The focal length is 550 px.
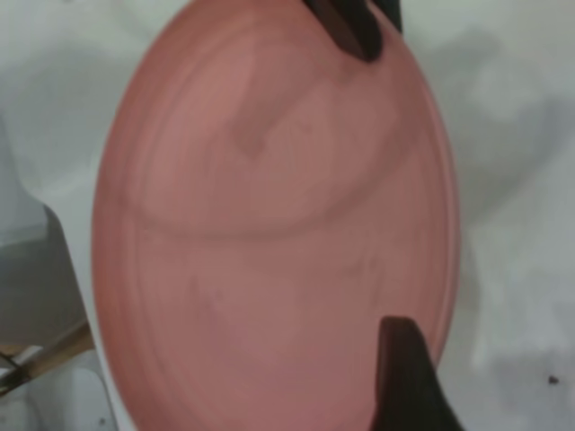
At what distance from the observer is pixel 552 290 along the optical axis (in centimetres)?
29.2

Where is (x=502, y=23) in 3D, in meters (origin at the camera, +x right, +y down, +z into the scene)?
(0.138, -0.124, 0.347)

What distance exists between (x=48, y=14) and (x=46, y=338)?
0.965 m

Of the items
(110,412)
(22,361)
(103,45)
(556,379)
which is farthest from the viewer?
(22,361)

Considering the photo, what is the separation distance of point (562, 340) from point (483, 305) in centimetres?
4.1

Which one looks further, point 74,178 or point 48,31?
point 48,31

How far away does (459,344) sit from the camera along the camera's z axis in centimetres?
29.9

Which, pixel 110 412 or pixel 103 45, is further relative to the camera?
pixel 110 412

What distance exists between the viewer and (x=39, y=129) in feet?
1.486

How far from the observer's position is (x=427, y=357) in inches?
4.11

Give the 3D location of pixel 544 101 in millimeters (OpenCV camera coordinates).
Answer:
(153, -70, 324)

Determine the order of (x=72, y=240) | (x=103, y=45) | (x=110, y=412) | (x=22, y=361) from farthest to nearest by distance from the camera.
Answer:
(x=22, y=361), (x=110, y=412), (x=103, y=45), (x=72, y=240)

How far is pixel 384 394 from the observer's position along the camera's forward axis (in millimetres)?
92

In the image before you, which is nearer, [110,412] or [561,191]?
[561,191]

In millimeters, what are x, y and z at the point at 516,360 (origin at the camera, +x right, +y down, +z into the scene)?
(122, 73, 288)

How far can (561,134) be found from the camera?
315 millimetres

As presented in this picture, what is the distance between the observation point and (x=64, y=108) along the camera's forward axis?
1.481 ft

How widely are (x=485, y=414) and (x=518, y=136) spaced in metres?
0.158

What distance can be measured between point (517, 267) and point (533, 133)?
81 mm

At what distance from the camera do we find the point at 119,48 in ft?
1.481

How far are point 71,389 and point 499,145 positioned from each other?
624mm

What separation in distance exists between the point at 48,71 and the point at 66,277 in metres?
0.697

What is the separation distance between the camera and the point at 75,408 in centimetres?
71.0
